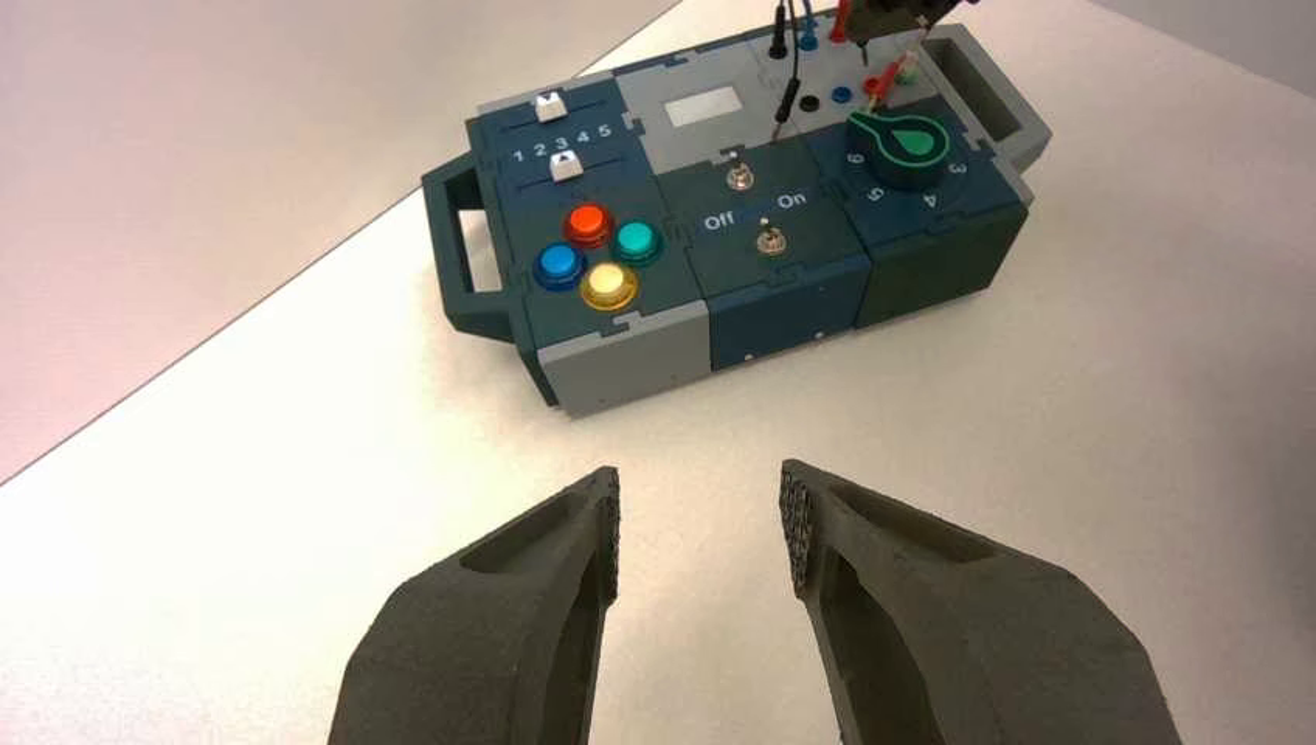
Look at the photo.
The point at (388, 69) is 0.102m above the table.
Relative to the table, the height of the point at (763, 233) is 0.087m.
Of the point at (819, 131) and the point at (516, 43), the point at (516, 43) is lower.
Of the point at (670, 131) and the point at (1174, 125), the point at (1174, 125) is lower.
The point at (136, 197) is 0.121m above the table.
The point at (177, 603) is 0.000m above the table.
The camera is 0.409m above the table.
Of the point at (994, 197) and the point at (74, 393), the point at (74, 393) is lower.
